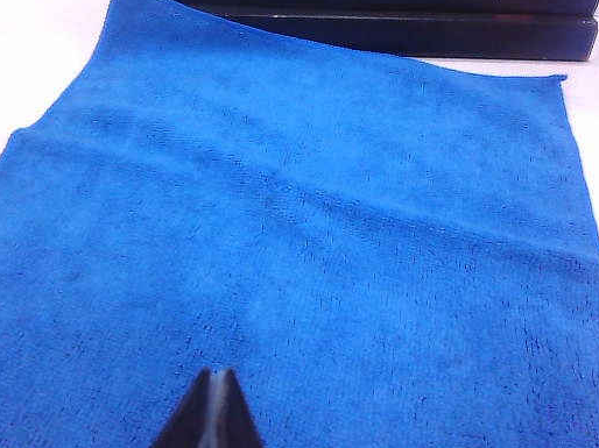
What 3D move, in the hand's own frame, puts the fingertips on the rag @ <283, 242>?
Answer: right: 0.6 inches; down: 3.1 inches; forward: 5.2 inches
